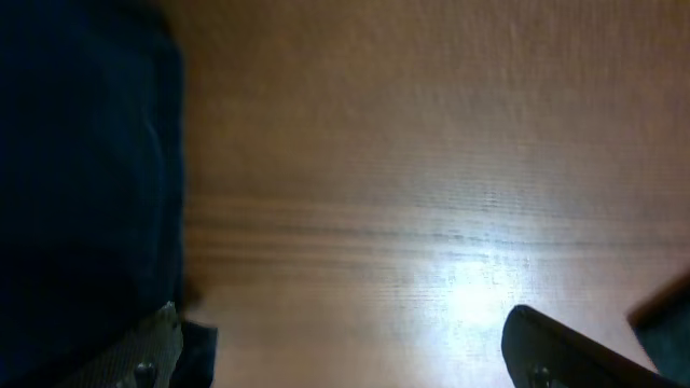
From the lens, the navy cloth located at (92, 184) is about 6 inches away.
To center the navy cloth located at (92, 184) on the tool axis, the gripper moves 5 inches left and 0 inches up.
